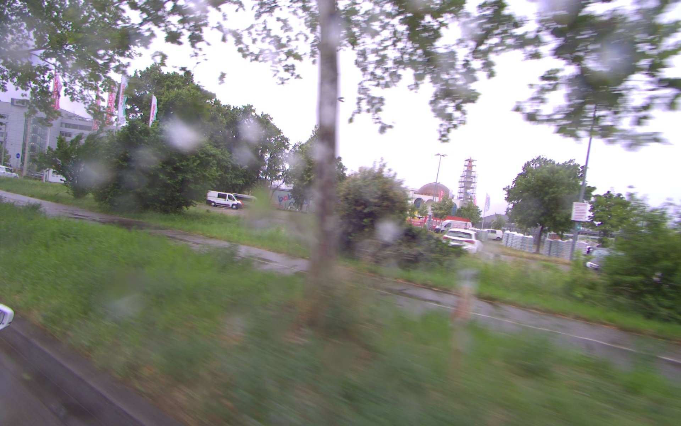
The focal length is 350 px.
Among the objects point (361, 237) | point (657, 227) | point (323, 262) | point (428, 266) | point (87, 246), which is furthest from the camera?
point (361, 237)

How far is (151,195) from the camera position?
695 inches

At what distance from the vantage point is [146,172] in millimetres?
17875

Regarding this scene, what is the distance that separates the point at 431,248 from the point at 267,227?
915cm

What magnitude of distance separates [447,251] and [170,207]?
15.4 meters

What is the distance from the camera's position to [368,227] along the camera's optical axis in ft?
37.2

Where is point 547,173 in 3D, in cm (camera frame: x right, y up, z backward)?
(1539, 357, -2617)

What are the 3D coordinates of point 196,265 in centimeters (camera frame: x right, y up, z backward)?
(-257, -72, -618)

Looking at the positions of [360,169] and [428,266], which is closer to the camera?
[428,266]

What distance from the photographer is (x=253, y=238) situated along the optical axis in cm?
1405

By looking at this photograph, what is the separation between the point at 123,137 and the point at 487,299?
1700cm

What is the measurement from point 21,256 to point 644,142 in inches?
308

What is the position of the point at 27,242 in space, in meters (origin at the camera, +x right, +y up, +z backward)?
(-4.83, -0.29, -5.37)

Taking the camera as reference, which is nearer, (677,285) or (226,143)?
(677,285)

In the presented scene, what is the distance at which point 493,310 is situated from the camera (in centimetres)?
739

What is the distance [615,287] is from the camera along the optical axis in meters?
8.91

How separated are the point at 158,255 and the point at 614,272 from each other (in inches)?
414

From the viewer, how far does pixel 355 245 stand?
1226 centimetres

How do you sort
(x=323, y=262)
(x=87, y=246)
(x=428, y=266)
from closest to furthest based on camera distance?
1. (x=323, y=262)
2. (x=87, y=246)
3. (x=428, y=266)

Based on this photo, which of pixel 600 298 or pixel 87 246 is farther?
pixel 600 298

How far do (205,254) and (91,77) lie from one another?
10.5 ft

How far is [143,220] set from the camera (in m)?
16.9

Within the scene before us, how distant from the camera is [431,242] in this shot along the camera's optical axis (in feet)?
38.4
